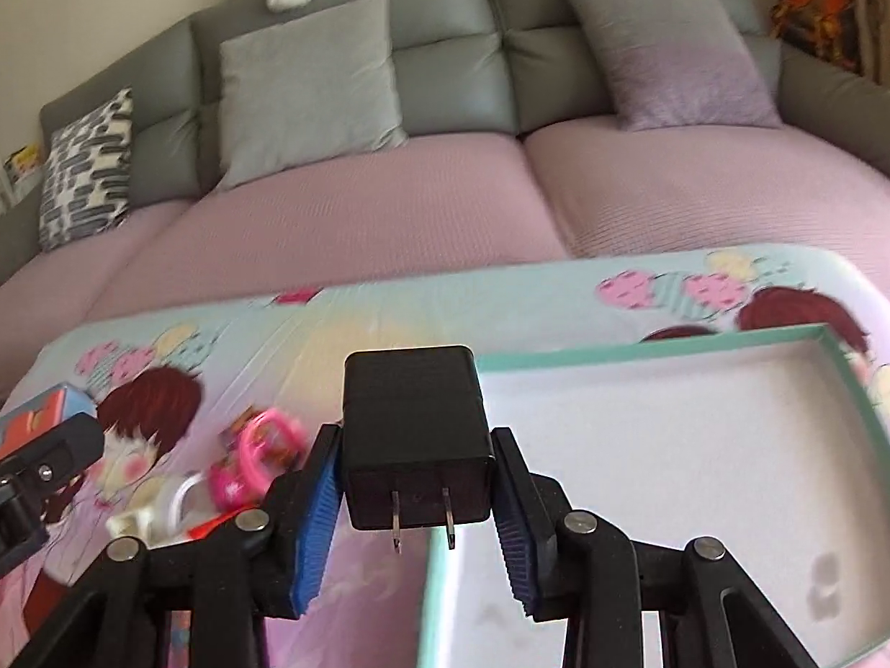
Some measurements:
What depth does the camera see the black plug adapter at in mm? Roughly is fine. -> 107
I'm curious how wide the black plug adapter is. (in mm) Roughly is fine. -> 36
